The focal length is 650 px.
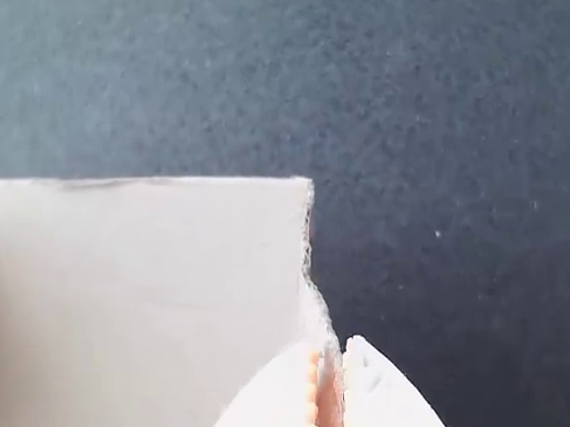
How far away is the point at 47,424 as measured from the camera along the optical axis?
0.716ft

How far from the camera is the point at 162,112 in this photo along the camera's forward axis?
347 mm

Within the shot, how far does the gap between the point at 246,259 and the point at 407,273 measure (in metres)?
0.109

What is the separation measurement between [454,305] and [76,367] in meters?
0.158

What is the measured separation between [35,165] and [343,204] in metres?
0.205

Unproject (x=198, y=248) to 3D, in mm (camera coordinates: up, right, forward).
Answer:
(-11, -27, 198)

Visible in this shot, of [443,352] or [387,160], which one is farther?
[387,160]

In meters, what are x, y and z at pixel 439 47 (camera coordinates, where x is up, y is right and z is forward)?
(0.082, 0.074, 0.297)

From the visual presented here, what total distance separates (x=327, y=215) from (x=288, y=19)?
112mm

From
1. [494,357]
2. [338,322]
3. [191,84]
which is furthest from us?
[191,84]

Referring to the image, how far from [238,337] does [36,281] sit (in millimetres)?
86

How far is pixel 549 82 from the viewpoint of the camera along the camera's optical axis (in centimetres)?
27.2

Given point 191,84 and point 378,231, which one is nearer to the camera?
point 378,231

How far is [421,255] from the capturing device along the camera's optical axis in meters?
0.278

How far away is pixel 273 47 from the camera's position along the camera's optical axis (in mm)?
331

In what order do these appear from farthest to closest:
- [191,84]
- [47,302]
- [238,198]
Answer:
[191,84] → [47,302] → [238,198]

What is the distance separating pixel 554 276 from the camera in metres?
0.254

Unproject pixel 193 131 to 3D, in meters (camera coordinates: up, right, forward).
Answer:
(0.044, -0.049, 0.337)

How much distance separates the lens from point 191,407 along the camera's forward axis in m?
0.195

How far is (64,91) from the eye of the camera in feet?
1.255

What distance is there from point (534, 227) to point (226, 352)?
0.148 meters

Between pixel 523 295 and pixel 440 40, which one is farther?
pixel 440 40

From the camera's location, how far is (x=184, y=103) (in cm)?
34.3
